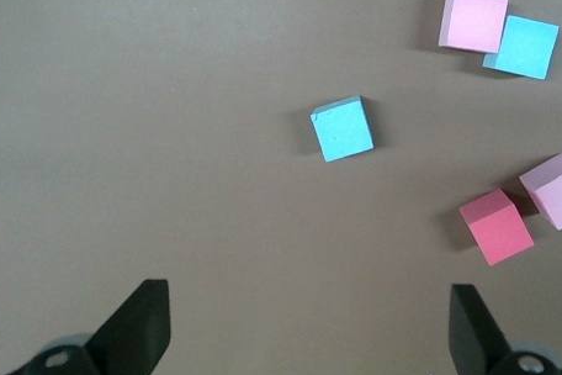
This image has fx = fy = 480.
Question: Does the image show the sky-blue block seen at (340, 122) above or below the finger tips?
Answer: above

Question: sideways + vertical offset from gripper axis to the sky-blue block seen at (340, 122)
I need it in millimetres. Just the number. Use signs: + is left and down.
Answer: -10, -35

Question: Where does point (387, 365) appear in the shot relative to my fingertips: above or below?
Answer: below

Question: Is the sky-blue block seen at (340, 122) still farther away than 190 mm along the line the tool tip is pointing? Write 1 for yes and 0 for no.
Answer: 1

